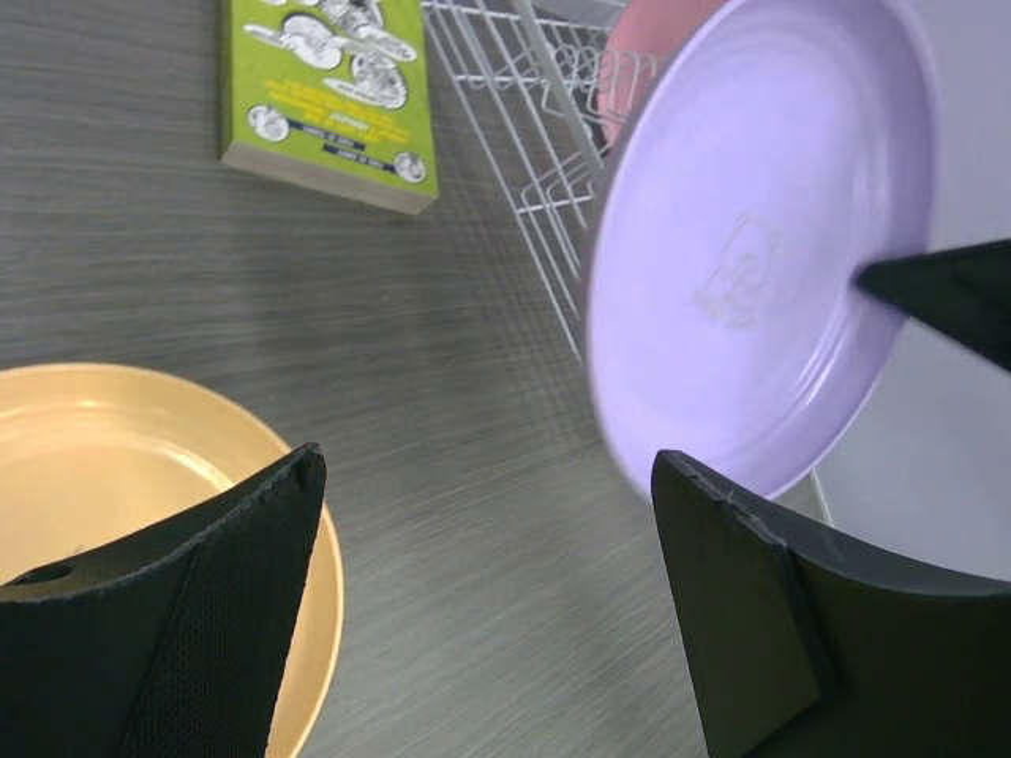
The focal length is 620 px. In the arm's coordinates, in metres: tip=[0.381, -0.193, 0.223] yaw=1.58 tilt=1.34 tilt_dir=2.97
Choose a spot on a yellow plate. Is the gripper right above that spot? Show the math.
Yellow plate: at (111, 449)
Spot straight below the gripper: (233, 551)
Error right in the picture ~ -0.062 m
Error up in the picture ~ 0.037 m
Picture right, in the arm's axes = (cos(yaw), sin(yaw)) = (cos(1.58), sin(1.58)) = (-0.009, 1.000)
Picture up, in the arm's axes = (-sin(yaw), cos(yaw)) = (-1.000, -0.009)
Move = error right * picture right + error up * picture up = -0.062 * (-0.009, 1.000) + 0.037 * (-1.000, -0.009) = (-0.036, -0.062) m
Target = tip + move = (0.381, -0.193) + (-0.036, -0.062) = (0.345, -0.255) m
Length of the move = sqrt((-0.036)**2 + (-0.062)**2) = 0.072 m
Lined up (within 0.02 m)? 0.072 >= 0.02, so no
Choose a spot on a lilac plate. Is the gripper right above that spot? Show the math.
Lilac plate: at (774, 161)
Spot straight below the gripper: (233, 551)
Error right in the picture ~ 0.105 m
Error up in the picture ~ 0.125 m
Picture right, in the arm's axes = (cos(yaw), sin(yaw)) = (cos(1.58), sin(1.58)) = (-0.009, 1.000)
Picture up, in the arm's axes = (-sin(yaw), cos(yaw)) = (-1.000, -0.009)
Move = error right * picture right + error up * picture up = 0.105 * (-0.009, 1.000) + 0.125 * (-1.000, -0.009) = (-0.126, 0.104) m
Target = tip + move = (0.381, -0.193) + (-0.126, 0.104) = (0.255, -0.089) m
Length of the move = sqrt((-0.126)**2 + 0.104**2) = 0.163 m
Lined up (within 0.02 m)? 0.163 >= 0.02, so no
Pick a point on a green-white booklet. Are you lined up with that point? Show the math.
Green-white booklet: at (324, 78)
Spot straight below the gripper: (233, 551)
Error right in the picture ~ -0.002 m
Error up in the picture ~ 0.278 m
Picture right, in the arm's axes = (cos(yaw), sin(yaw)) = (cos(1.58), sin(1.58)) = (-0.009, 1.000)
Picture up, in the arm's axes = (-sin(yaw), cos(yaw)) = (-1.000, -0.009)
Move = error right * picture right + error up * picture up = -0.002 * (-0.009, 1.000) + 0.278 * (-1.000, -0.009) = (-0.278, -0.005) m
Target = tip + move = (0.381, -0.193) + (-0.278, -0.005) = (0.103, -0.198) m
Length of the move = sqrt((-0.278)**2 + (-0.005)**2) = 0.278 m
Lined up (within 0.02 m)? 0.278 >= 0.02, so no
